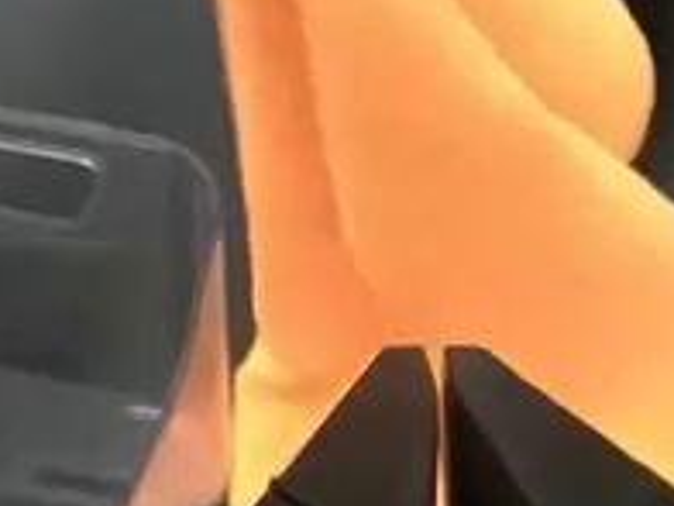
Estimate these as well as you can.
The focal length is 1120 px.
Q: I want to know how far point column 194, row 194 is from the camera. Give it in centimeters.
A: 29.2 centimeters
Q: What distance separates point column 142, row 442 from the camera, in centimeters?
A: 35.3 centimeters
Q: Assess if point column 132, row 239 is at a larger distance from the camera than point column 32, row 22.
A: no
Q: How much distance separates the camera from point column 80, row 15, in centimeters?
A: 53.2 centimeters
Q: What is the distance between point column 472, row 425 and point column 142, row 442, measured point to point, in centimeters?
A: 27.7 centimeters
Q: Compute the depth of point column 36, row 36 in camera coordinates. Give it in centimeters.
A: 52.2 centimeters
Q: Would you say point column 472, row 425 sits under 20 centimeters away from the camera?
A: yes
